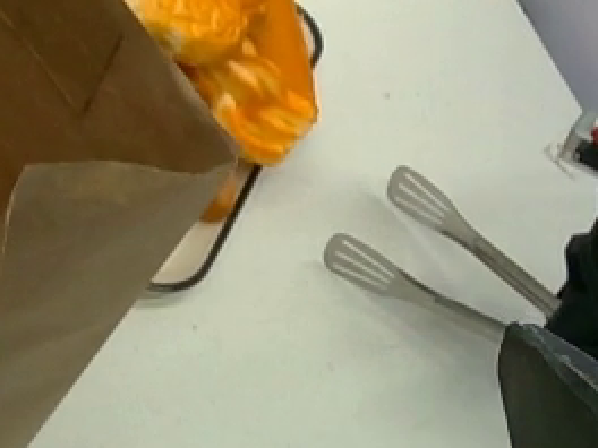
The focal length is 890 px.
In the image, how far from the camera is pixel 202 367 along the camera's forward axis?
56.3 cm

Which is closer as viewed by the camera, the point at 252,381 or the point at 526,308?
the point at 252,381

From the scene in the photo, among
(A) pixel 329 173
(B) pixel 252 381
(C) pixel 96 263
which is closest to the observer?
(C) pixel 96 263

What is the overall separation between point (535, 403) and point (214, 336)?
46.4cm

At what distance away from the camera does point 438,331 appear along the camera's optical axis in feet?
2.236

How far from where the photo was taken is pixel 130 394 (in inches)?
20.80

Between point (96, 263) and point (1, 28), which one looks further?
point (1, 28)

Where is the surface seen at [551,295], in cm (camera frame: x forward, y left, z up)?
(74.7, -21.3, -6.0)

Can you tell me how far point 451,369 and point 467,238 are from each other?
0.424ft

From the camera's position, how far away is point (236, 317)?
59.6 cm

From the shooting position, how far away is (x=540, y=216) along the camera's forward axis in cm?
82.8

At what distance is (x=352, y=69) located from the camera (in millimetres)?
807

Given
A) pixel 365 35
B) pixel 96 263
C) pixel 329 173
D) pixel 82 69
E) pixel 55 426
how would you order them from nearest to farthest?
pixel 96 263, pixel 82 69, pixel 55 426, pixel 329 173, pixel 365 35

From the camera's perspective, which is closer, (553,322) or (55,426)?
(55,426)

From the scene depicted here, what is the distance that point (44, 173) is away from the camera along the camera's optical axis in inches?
8.29

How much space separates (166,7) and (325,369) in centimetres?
26.3

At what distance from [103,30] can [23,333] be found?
3.62 inches

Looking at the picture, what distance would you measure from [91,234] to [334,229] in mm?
461

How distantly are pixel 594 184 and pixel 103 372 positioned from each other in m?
0.574

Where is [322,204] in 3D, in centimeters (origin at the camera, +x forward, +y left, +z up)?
(69.3, -1.9, 1.6)

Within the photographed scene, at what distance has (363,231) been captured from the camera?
701 millimetres

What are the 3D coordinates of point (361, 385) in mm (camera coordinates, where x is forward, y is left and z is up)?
(617, -43, -111)

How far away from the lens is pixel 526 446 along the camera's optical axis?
13.2 centimetres
